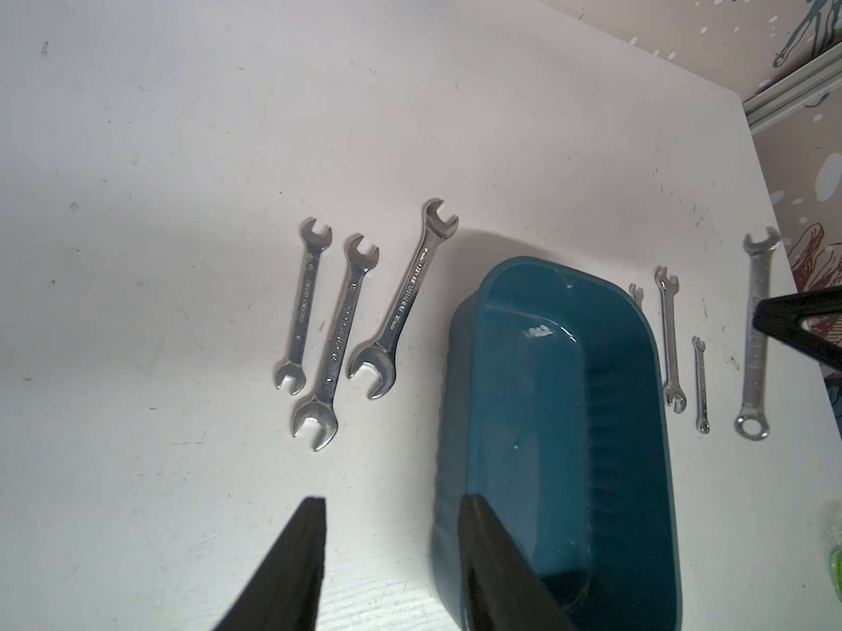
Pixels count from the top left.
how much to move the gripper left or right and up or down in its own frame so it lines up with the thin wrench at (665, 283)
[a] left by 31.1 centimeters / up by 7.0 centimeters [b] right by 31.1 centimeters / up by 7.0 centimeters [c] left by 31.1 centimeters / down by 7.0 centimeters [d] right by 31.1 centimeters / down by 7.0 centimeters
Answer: d
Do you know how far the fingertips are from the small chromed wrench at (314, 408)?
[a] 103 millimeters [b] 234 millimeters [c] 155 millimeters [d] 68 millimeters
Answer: c
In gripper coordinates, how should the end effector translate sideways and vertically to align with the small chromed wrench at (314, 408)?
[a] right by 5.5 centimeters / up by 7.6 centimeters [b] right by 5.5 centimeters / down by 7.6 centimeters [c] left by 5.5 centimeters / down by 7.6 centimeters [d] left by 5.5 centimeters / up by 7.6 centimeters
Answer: c
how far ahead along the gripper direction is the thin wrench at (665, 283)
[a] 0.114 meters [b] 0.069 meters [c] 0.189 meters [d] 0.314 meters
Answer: d
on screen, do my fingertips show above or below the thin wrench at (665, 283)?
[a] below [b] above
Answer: a
